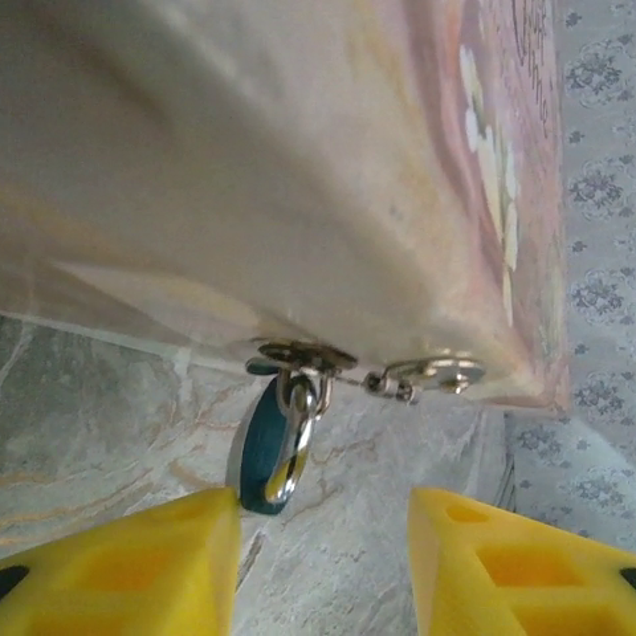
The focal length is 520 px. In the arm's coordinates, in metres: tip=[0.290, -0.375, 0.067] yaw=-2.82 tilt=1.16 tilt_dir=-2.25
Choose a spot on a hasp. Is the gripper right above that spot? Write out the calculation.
Hasp: at (304, 355)
Going straight down, the gripper lands at: (116, 480)
Gap right in the picture ≈ -0.019 m (measured parallel to the ground, though from here the point appears right of the landing spot)
Gap up in the picture ≈ 0.028 m
Picture right, in the arm's axes = (cos(yaw), sin(yaw)) = (cos(-2.82), sin(-2.82)) = (-0.949, -0.316)
Picture up, in the arm's axes = (-sin(yaw), cos(yaw)) = (0.316, -0.949)
Move = gap right × picture right + gap up × picture up = -0.019 × (-0.949, -0.316) + 0.028 × (0.316, -0.949) = (0.027, -0.021) m
Goal = tip + move = (0.290, -0.375) + (0.027, -0.021) = (0.317, -0.396) m
Length of the move = √(0.027² + (-0.021)²) = 0.034 m
Lined up (within 0.02 m)? 0.034 ≥ 0.02, so no
